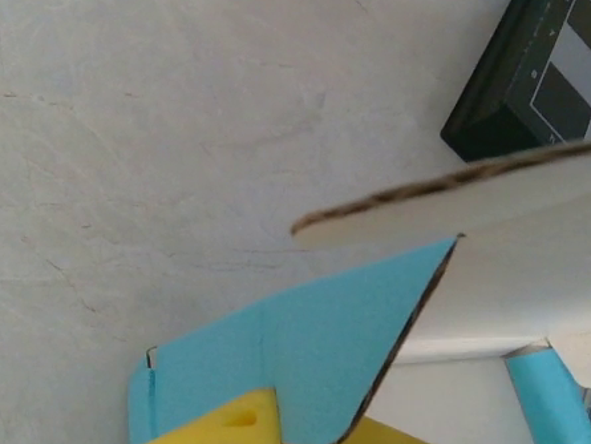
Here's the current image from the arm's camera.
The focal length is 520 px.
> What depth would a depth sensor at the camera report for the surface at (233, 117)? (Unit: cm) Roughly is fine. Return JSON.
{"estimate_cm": 23}
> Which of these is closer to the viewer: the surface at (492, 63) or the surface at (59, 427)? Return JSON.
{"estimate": "surface at (59, 427)"}
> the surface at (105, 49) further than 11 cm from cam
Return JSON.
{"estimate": true}
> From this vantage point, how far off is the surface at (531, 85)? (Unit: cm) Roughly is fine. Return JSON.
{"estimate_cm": 28}
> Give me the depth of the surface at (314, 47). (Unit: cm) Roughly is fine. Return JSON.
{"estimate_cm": 26}
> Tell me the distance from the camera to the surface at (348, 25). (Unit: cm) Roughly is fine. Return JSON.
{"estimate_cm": 28}
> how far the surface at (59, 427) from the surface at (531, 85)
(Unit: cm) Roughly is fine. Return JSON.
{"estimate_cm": 27}
